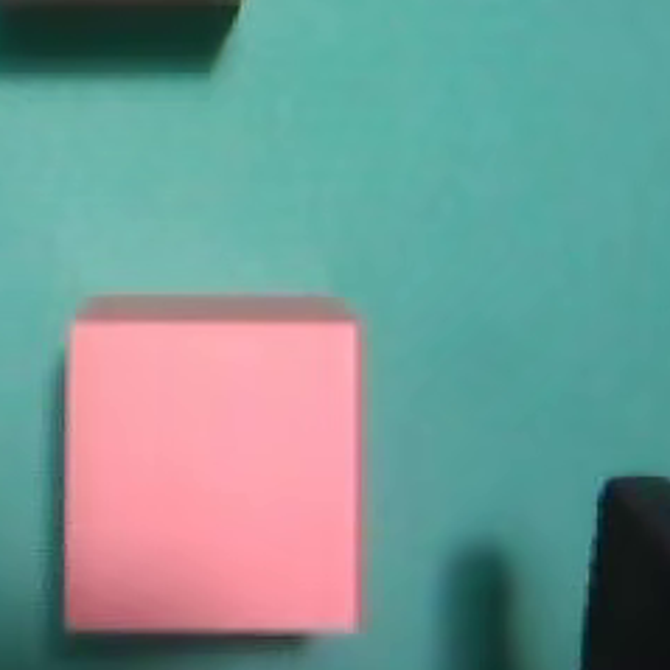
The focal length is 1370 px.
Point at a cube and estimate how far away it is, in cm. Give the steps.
Pixel: (214, 405)
Edges: (65, 466), (360, 466)
Span in pixels = 360 - 65 = 295 px
Real span ~ 3.0 cm
Distance from the camera = focal length * real span / span in pixels = 1370 * 3.0 / 295 = 13.9 cm
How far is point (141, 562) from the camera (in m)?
0.137
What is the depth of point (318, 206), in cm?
17.1
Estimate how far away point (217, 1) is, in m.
0.167
